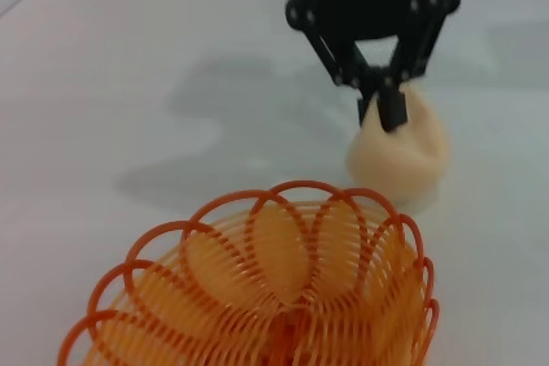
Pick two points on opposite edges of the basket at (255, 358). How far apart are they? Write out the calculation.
Real span ≈ 13.2 cm
Opposite edges: (68, 336), (431, 336)
Span in the image = 431 - 68 = 363 px
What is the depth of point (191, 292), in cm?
33.9
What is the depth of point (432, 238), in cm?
41.0
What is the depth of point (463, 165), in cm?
46.8
